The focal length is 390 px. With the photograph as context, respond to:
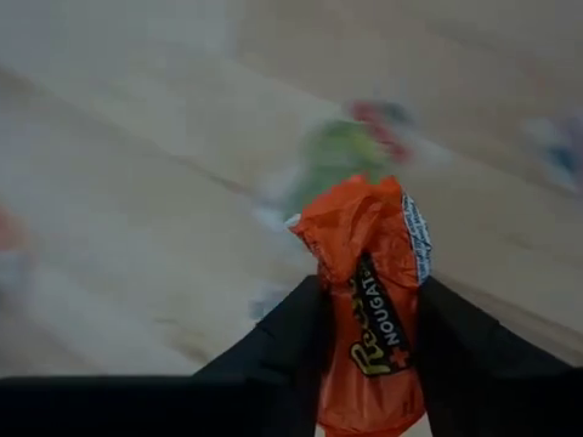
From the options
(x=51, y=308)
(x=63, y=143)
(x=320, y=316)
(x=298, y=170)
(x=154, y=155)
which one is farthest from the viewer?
(x=51, y=308)

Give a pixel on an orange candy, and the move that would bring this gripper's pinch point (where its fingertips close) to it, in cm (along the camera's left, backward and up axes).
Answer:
(367, 262), offset (0.2, 1.8, 0.9)

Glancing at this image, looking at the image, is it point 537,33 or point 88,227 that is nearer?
point 537,33

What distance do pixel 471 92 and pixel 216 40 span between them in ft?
0.338

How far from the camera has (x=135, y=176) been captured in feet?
0.646

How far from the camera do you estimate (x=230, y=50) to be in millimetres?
164

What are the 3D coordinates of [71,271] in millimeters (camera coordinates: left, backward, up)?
(122, -229, -29)

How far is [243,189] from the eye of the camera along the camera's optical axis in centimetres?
17.3

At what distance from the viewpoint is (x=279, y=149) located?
0.162m

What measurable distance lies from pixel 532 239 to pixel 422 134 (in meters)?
0.052

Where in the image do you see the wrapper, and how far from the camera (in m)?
(357, 208), 0.091 m

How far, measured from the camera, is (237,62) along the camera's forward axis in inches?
6.42

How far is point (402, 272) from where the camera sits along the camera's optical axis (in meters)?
0.090

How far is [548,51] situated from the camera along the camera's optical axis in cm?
11.7

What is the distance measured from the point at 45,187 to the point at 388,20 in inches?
7.72

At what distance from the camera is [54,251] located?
232mm

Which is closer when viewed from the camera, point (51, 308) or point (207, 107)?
point (207, 107)

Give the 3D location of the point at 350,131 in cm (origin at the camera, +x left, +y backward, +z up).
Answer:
(-2.2, -14.8, 3.3)

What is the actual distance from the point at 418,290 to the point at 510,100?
0.254 ft
